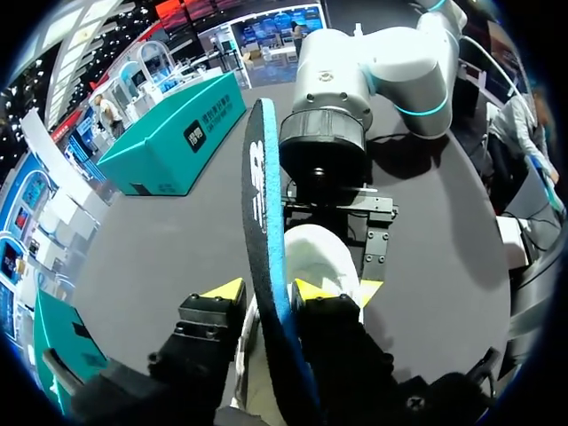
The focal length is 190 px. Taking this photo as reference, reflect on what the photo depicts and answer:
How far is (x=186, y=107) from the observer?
30.1cm

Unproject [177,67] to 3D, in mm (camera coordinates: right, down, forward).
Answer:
(-2688, -3921, 3373)

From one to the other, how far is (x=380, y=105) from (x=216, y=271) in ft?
1.84

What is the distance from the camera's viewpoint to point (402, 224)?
0.702 feet

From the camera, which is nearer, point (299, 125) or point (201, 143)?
point (299, 125)

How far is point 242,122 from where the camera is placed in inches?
18.82

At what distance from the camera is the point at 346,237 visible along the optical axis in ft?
0.74

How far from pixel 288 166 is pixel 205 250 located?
0.19 meters

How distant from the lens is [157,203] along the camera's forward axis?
35.7 cm

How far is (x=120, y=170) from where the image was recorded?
12.43 inches

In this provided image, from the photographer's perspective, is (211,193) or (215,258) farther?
(211,193)

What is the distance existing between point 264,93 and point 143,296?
718mm

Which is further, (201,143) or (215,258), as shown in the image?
(201,143)

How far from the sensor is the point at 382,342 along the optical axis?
0.463 feet

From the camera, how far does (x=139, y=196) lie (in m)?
0.40

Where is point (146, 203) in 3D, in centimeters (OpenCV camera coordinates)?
(-31.3, -2.1, 37.1)

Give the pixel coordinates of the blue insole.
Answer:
[262, 204]

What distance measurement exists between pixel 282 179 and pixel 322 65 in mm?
192
